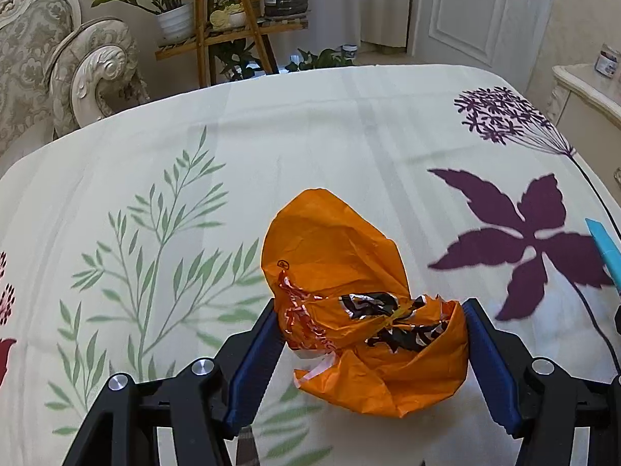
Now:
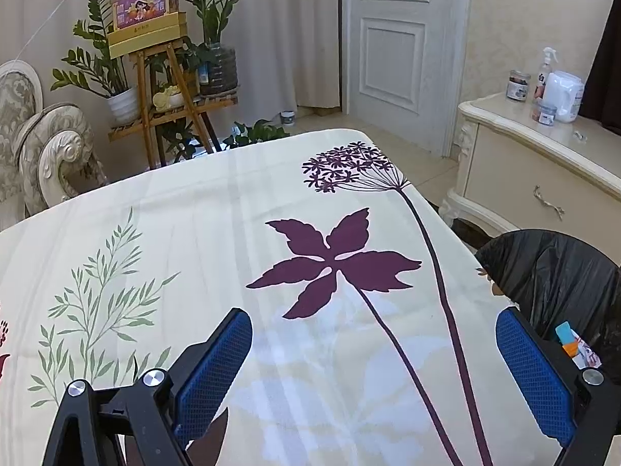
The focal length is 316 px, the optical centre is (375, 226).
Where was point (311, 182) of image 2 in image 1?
[471, 126]
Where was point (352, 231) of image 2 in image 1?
[545, 202]
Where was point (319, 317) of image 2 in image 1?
[537, 318]
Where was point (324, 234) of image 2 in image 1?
[514, 200]
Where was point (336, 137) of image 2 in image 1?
[473, 76]
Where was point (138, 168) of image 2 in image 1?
[184, 91]
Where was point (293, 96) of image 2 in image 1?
[358, 31]
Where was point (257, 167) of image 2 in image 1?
[390, 93]
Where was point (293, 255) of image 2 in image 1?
[481, 223]
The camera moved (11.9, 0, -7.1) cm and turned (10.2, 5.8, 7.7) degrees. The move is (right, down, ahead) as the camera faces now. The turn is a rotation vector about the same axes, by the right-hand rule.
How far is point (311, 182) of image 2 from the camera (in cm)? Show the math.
In image 1: (471, 126)
Lens distortion: too large to triangulate
Depth by eye ≈ 34.8 cm
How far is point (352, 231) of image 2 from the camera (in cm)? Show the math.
In image 1: (545, 202)
Lens distortion: too large to triangulate
Depth by eye ≈ 28.6 cm
